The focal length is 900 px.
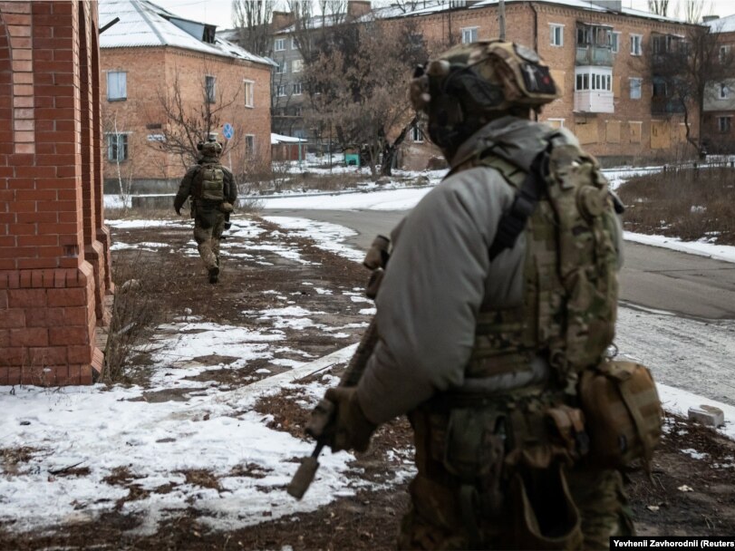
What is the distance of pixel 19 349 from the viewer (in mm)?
6499

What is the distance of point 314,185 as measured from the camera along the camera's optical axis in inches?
1673

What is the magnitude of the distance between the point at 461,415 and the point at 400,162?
49757 millimetres

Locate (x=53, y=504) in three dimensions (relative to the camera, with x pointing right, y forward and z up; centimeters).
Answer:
(-156, 440, -114)

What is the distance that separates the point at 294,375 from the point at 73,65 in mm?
2852

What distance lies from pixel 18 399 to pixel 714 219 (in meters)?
17.1

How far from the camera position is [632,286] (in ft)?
40.4

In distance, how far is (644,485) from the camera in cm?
481

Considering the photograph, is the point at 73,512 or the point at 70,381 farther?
the point at 70,381

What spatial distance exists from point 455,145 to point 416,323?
0.64m

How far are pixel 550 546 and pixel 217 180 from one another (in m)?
10.2

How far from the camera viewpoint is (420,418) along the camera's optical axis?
2.57 metres

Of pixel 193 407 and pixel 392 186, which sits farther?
pixel 392 186

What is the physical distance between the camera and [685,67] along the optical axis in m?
52.8

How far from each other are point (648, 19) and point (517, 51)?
5815 centimetres

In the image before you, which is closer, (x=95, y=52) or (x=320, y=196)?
(x=95, y=52)

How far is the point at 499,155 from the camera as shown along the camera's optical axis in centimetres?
245

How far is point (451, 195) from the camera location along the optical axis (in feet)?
7.54

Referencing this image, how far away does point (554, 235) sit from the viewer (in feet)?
8.05

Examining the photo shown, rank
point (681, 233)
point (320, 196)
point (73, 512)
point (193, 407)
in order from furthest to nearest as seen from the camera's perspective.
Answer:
point (320, 196) > point (681, 233) > point (193, 407) > point (73, 512)

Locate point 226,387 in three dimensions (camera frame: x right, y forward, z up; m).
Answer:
(-1.06, 6.67, -0.84)

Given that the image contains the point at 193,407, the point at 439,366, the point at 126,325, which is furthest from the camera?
the point at 126,325

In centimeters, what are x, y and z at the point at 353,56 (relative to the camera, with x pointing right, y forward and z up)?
(-74, 4867, 1189)
